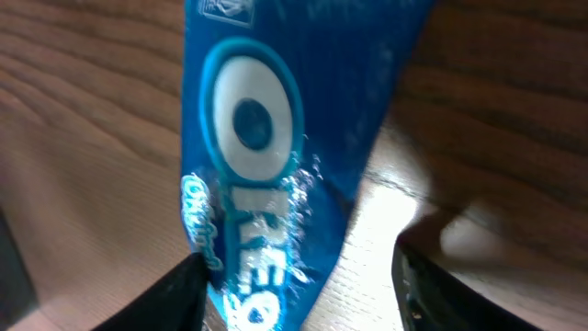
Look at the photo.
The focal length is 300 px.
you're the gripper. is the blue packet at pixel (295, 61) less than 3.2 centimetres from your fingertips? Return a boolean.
False
